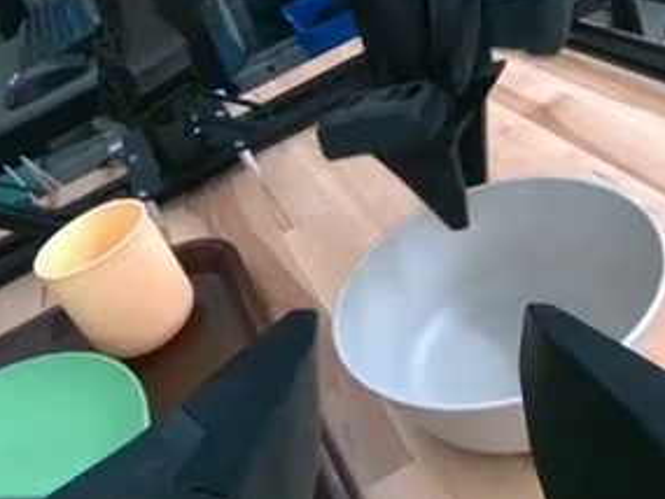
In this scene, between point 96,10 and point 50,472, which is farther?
point 96,10

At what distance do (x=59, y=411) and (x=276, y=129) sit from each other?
0.38 m

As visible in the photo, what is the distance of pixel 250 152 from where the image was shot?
77.6 cm

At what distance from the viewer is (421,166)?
1.310ft

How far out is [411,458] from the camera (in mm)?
393

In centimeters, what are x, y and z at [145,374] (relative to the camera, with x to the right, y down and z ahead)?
(-13.0, 8.7, 53.6)

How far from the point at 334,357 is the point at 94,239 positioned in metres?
0.22

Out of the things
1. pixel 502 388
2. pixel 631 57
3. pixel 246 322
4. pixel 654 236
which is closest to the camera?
pixel 654 236

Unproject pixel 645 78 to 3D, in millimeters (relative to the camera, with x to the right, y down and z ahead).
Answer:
(255, -140, 601)

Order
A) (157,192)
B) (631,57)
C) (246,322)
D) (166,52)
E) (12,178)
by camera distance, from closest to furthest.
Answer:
(246,322), (631,57), (166,52), (157,192), (12,178)

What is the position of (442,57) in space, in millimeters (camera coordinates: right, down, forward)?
(56, -99, 381)

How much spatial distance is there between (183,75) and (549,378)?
683mm

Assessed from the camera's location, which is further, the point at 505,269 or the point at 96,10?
the point at 96,10

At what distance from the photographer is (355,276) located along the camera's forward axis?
1.390 feet

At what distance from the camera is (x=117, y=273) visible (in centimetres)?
51.0

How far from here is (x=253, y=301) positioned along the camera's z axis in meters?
0.54

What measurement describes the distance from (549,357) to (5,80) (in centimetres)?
135.9

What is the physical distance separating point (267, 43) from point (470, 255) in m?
3.34

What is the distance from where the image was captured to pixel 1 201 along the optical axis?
0.76 metres

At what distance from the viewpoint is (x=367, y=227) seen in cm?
58.5

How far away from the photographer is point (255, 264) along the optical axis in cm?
60.5

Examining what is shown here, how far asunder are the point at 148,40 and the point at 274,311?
0.941 ft

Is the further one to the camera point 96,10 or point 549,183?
point 96,10
